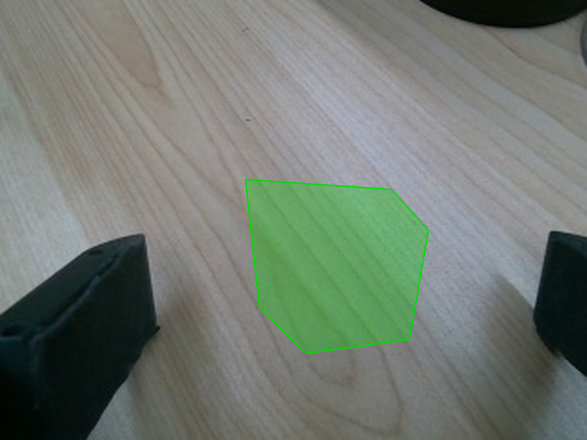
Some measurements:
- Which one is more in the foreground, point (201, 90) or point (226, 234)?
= point (226, 234)
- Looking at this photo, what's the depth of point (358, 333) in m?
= 0.094
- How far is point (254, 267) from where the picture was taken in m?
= 0.102
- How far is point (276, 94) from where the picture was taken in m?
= 0.128
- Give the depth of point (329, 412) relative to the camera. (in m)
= 0.086
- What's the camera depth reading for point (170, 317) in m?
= 0.097
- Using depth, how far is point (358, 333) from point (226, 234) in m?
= 0.042
